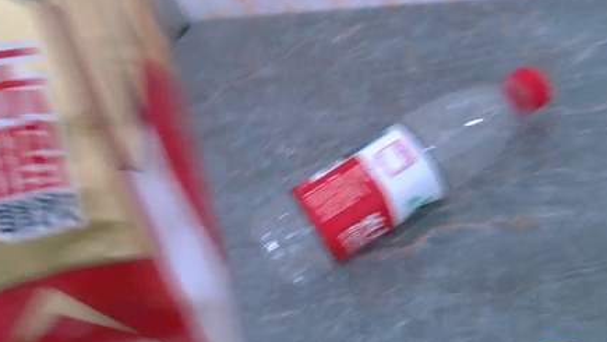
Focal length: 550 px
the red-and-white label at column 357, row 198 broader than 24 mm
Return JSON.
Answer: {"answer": true}
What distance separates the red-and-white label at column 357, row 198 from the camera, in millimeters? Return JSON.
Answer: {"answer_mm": 359}
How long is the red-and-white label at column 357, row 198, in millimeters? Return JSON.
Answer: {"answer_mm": 86}
